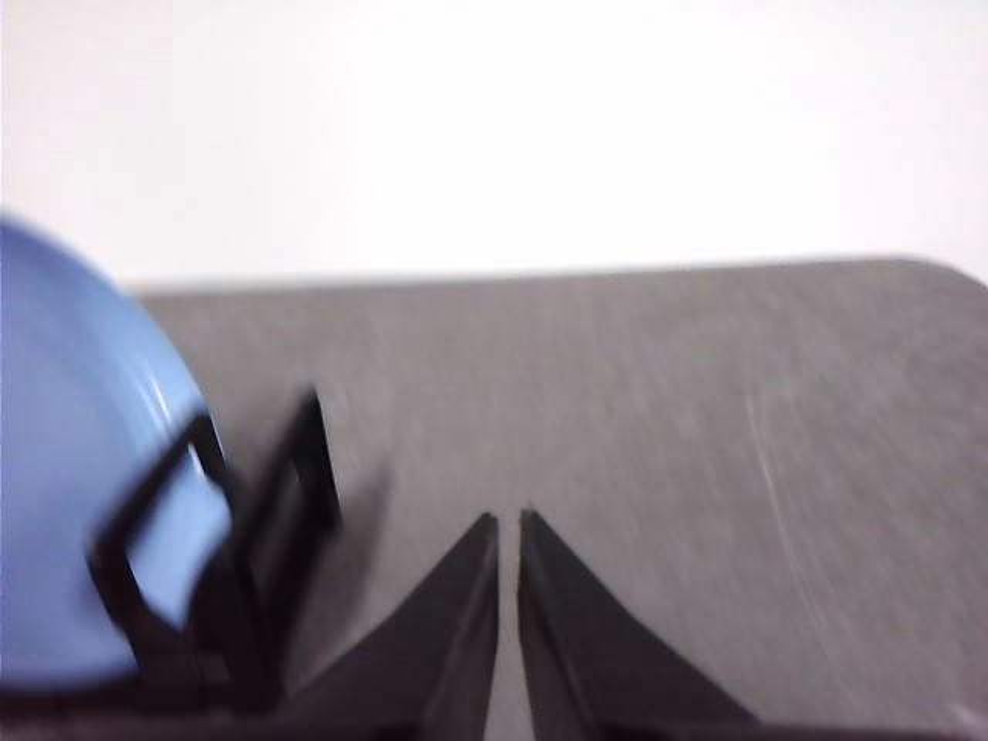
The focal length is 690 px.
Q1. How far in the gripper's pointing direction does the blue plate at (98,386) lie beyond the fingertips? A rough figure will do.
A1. That'd be 8 inches.

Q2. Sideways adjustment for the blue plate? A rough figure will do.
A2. Maybe 8 inches left.

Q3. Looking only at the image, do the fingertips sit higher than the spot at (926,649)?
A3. Yes.

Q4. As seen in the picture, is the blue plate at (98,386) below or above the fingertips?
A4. In the picture, the blue plate at (98,386) is above the fingertips.

